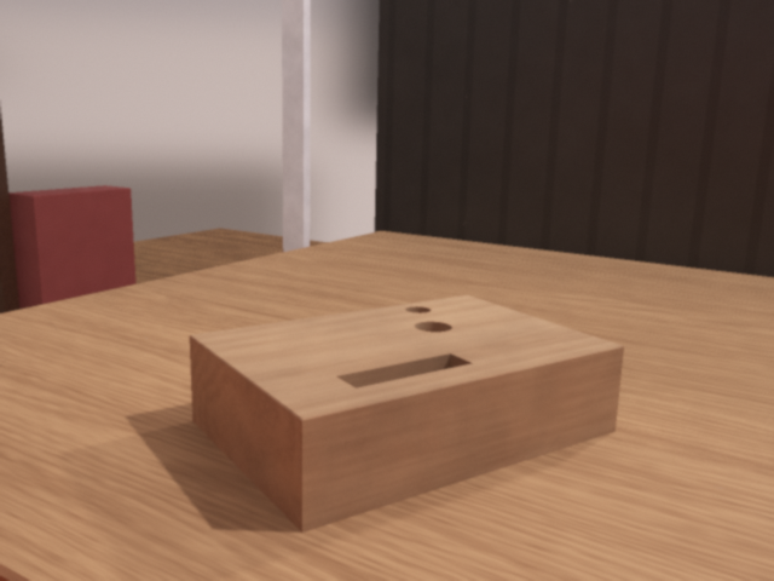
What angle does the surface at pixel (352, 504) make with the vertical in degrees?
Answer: 0
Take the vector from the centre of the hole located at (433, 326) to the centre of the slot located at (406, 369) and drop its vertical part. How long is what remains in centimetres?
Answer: 6.5
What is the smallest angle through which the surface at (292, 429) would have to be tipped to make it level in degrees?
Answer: 90
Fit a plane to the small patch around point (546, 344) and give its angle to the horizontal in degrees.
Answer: 0
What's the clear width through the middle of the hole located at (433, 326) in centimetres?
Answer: 1.9
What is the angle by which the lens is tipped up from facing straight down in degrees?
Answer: 77
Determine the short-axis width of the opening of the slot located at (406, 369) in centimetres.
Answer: 1.5
